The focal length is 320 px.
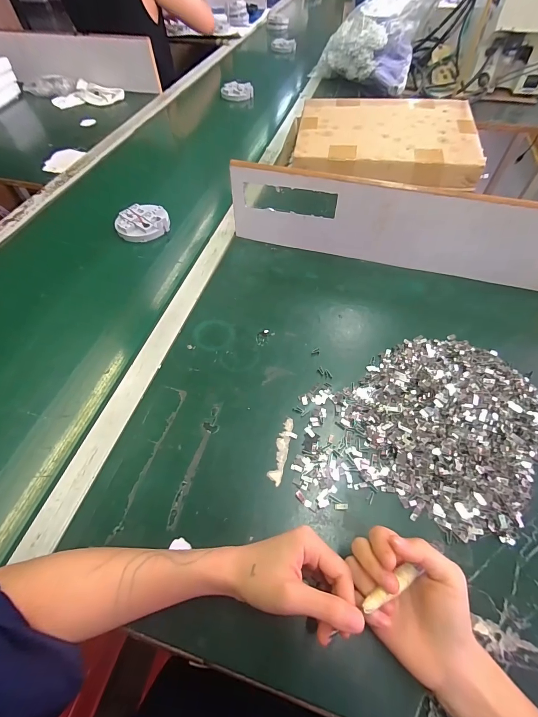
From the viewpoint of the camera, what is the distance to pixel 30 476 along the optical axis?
56.6 centimetres

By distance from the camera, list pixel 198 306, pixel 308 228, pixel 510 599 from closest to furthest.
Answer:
1. pixel 510 599
2. pixel 198 306
3. pixel 308 228

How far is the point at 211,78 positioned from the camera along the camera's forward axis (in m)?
1.39

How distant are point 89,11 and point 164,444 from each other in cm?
184.9

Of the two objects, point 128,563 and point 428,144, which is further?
point 428,144

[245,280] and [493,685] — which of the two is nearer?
[493,685]

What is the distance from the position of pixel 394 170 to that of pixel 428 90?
683mm

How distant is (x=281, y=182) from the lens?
51.0cm

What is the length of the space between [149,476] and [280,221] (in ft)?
1.50

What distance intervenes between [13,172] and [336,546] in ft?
5.00

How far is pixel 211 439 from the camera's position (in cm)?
38.8

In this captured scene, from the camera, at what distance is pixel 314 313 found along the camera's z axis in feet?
1.65

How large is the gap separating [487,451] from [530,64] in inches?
47.28

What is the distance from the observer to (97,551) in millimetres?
294

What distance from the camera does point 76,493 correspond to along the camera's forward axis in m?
0.35

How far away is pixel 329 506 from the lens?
0.34 m

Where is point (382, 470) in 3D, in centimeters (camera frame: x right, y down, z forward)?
(13.0, 12.8, 36.2)

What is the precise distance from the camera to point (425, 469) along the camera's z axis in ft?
1.17

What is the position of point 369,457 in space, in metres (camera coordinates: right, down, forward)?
(0.118, 0.116, 0.371)

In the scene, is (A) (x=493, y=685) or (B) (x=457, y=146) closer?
(A) (x=493, y=685)

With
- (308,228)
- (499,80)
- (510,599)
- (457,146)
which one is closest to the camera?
(510,599)

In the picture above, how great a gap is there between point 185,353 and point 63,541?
25.4 centimetres

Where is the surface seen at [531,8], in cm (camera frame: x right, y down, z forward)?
(67.0, -89.3, 80.5)
